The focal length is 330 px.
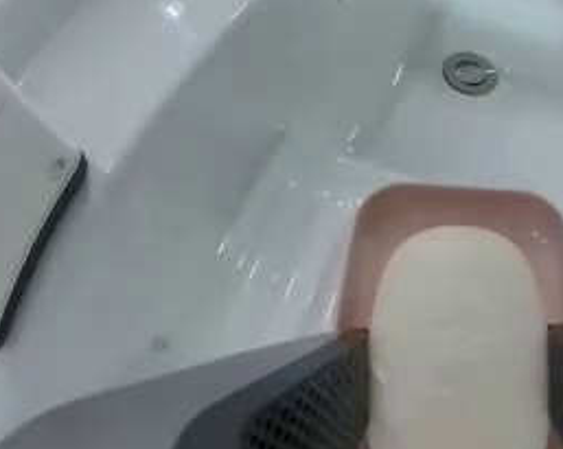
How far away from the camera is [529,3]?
25.7 centimetres

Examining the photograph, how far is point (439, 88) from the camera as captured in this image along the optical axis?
27.0 cm

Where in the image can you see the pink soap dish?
(458, 206)

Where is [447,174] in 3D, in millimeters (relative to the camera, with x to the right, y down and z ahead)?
(132, -40, 246)

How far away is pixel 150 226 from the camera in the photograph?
138 millimetres

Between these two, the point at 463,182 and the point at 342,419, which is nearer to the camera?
the point at 342,419

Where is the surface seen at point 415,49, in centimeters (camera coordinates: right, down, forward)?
(12.0, -17.6, 28.5)

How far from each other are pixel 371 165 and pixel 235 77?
0.15m

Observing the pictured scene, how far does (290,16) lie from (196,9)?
4.4 centimetres

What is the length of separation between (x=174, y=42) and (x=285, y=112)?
70 mm

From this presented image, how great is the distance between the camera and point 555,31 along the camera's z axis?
248 mm

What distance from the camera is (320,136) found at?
0.724 ft

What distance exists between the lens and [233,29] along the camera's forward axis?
131mm

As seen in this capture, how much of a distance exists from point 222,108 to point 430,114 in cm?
20.1

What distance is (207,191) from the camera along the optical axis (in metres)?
0.16

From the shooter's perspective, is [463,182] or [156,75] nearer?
[156,75]

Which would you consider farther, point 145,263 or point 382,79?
point 382,79

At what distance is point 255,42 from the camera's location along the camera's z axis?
0.466 feet
